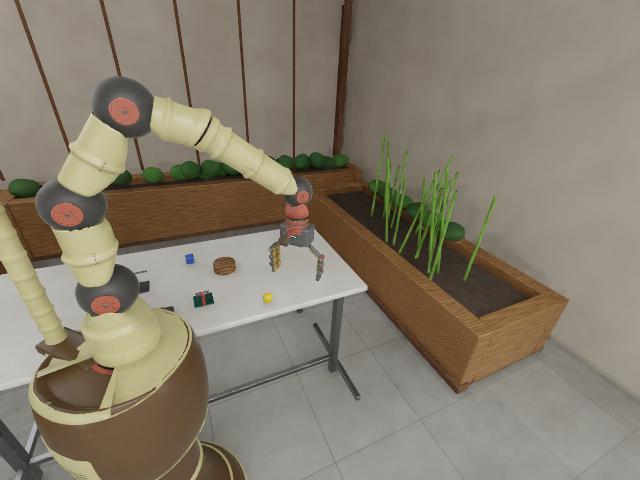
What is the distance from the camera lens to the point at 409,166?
3.487 metres

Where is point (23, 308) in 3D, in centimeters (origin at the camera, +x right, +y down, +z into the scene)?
(-134.6, 31.1, 138.7)

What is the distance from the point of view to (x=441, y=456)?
1.605 m

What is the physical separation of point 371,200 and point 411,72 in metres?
1.404

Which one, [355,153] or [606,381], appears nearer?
[606,381]

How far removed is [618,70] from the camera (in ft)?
5.781

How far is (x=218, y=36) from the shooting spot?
3.468m

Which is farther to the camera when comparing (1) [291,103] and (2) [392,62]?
(1) [291,103]

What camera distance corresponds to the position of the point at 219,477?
49.56 inches

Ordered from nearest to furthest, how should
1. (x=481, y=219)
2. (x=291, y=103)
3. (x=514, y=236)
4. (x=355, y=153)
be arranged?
(x=514, y=236), (x=481, y=219), (x=291, y=103), (x=355, y=153)

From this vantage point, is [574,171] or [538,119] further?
[538,119]

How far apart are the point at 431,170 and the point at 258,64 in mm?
2467

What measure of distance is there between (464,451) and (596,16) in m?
2.607

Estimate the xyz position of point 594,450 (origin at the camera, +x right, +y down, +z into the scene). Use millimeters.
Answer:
(1496, 1147, 1665)

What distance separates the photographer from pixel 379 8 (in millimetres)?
3492

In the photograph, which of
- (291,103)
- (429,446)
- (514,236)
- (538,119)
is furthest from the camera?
(291,103)

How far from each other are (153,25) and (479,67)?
127.41 inches

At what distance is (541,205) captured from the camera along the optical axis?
2268mm

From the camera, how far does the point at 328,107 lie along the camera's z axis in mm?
4386

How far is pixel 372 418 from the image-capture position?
1.765 meters

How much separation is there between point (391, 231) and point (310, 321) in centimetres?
118.8

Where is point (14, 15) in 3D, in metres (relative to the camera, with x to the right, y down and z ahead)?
(-2.770, -2.035, 2.770)

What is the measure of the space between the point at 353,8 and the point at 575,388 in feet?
14.949
